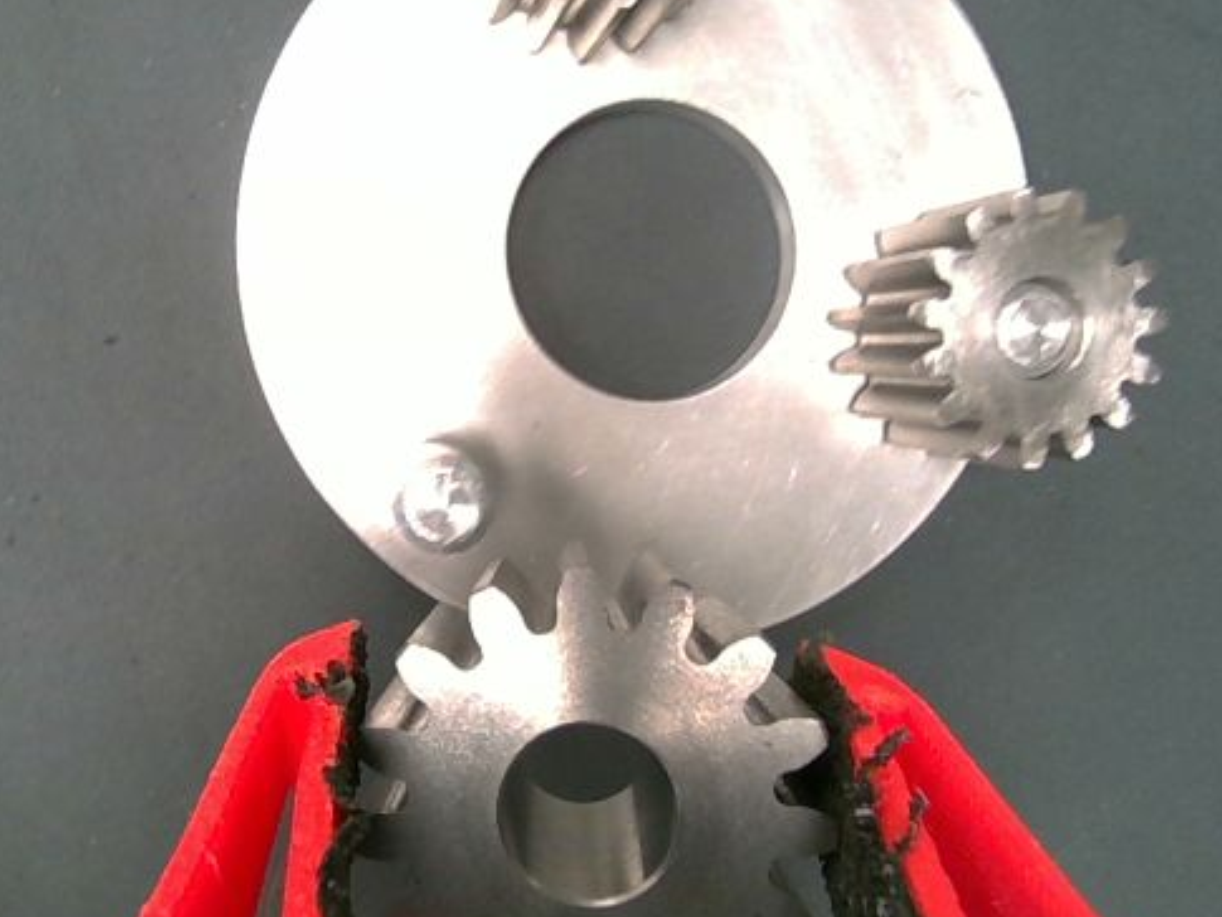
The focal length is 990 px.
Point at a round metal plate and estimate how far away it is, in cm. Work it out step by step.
Position in the image: (406, 112)
Endpoints: (240, 202), (876, 251)
Size in the image = √((876 - 240)² + (251 - 202)²) = 638 px
Actual size ≈ 10.7 cm
Depth = focal length · actual size / size in the image = 990 · 10.7 / 638 = 16.6 cm
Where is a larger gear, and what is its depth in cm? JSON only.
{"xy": [593, 822], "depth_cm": 9.2}
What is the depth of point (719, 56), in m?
0.165
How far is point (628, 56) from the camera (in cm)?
16.3
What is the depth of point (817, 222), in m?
0.168
